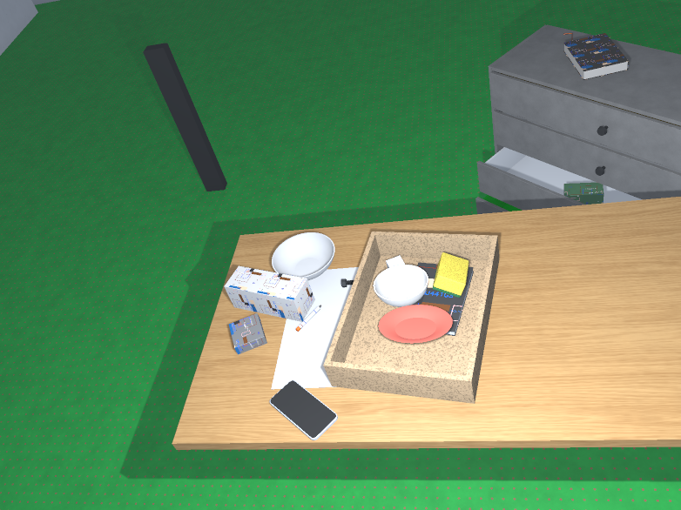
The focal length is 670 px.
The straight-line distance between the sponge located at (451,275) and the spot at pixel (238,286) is 1.6 feet.
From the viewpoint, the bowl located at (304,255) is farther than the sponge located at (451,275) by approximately 0.9 feet.
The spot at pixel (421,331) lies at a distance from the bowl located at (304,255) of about 1.5 feet.
